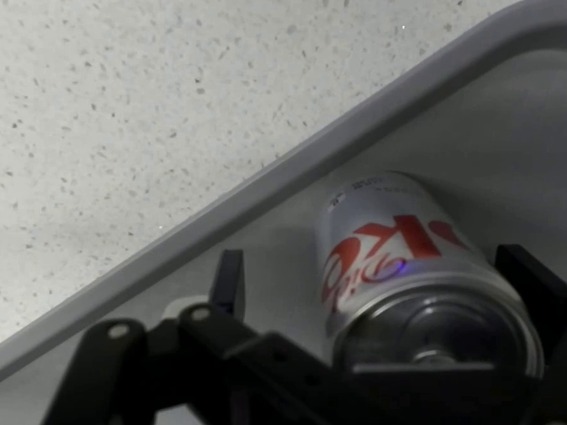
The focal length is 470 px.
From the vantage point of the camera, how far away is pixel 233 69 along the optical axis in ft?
0.66

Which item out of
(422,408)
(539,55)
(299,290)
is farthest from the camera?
(299,290)

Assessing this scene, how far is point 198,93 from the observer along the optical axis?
20.4 cm

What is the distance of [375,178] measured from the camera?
0.648ft

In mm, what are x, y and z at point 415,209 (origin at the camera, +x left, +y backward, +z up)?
(-44, -155, 1)

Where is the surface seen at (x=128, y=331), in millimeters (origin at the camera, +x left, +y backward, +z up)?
(36, -108, -28)

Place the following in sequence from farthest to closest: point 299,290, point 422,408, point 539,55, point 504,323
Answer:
1. point 299,290
2. point 539,55
3. point 504,323
4. point 422,408

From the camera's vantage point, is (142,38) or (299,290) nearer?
(142,38)

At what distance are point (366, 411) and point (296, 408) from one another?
0.01 metres

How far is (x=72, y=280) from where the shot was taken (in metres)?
0.24

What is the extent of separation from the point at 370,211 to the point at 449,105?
7.6cm

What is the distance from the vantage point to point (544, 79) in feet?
0.65

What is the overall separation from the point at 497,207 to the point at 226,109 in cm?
13.1

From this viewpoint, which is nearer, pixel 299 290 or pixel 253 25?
pixel 253 25

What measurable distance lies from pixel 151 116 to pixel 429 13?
125mm

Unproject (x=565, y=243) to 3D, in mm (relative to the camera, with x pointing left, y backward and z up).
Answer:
(-133, -220, -15)

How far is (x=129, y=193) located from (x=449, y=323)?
0.16 metres

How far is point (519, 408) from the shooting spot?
8.5cm

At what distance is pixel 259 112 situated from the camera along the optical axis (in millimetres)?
206

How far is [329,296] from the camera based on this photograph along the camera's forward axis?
0.13 meters

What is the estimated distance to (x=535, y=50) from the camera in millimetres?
193

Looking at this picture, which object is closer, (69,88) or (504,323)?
(504,323)

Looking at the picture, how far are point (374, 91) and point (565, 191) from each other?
0.323 ft
